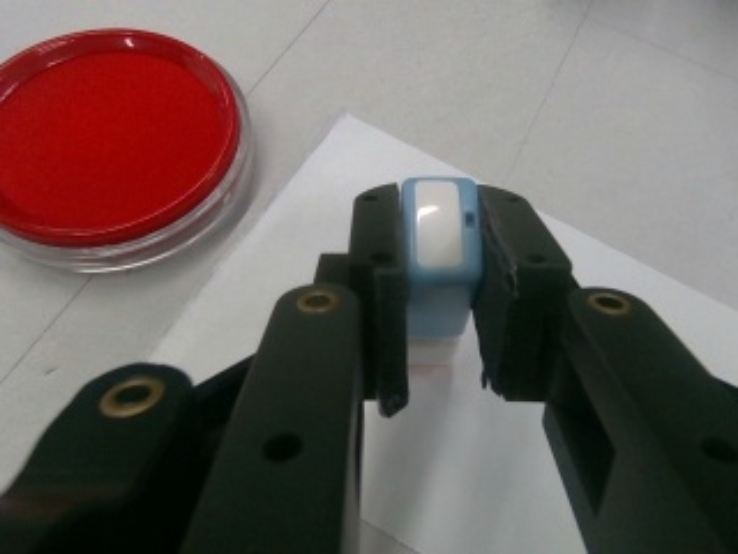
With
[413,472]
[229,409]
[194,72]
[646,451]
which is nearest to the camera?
[646,451]

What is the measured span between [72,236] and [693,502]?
13.9 centimetres

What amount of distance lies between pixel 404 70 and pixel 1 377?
154mm

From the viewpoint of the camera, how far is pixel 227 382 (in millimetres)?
78

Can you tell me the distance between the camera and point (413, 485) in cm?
12.1

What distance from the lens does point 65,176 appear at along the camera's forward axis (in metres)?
0.139

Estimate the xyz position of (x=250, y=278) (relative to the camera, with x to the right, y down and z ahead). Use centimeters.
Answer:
(-3.3, 0.0, 14.3)

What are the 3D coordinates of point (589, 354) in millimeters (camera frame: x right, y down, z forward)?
(31, 11, 69)

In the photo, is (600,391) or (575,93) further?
(575,93)

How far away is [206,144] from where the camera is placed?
146 millimetres

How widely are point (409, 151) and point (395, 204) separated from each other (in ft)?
0.215

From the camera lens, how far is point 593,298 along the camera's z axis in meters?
0.078

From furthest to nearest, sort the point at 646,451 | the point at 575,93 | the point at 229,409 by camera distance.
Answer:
the point at 575,93 → the point at 229,409 → the point at 646,451

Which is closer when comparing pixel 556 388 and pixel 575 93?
pixel 556 388

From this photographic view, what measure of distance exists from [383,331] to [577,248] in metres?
0.092

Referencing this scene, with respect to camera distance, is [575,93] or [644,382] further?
[575,93]

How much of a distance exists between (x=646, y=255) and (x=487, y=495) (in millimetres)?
90

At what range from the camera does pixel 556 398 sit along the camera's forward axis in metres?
0.083

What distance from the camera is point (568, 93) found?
181 mm

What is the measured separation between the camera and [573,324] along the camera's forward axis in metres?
0.074

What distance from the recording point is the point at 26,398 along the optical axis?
4.99 inches

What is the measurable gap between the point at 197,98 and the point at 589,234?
12.8 cm

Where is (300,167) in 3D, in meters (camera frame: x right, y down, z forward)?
(-0.021, -0.035, 0.161)
